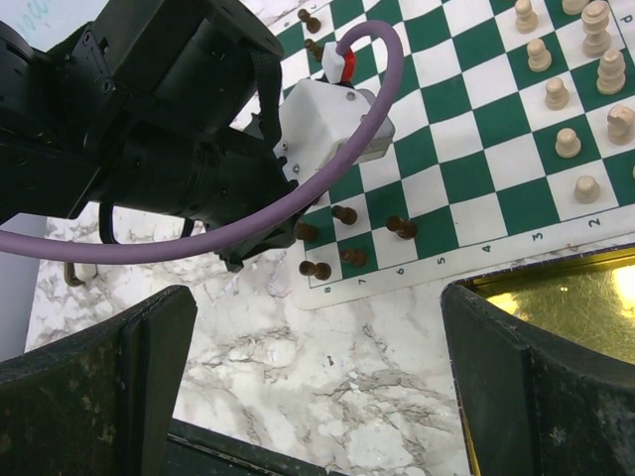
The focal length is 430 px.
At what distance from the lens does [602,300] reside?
0.913 feet

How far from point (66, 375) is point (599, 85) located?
1.167 feet

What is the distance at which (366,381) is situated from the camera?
0.369 m

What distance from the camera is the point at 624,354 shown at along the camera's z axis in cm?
26.7

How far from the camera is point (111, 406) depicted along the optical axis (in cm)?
9.5

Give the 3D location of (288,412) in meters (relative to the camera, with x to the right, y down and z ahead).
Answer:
(-0.028, 0.165, 0.408)

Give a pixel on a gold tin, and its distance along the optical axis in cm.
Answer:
(603, 298), 27.8 cm

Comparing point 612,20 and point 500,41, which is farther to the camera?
point 500,41

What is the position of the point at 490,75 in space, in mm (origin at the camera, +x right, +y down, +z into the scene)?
(143, -133, 349)

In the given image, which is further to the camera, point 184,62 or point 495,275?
point 495,275

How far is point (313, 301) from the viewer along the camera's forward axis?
0.411 m

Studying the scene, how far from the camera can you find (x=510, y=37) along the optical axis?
345 mm

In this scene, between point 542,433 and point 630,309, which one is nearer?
point 542,433

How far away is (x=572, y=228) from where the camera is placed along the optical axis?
298mm

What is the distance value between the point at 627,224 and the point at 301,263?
0.270 meters

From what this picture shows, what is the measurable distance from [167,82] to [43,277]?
65.8 cm

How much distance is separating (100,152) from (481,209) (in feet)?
0.873

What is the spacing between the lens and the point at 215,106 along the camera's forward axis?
21.2cm
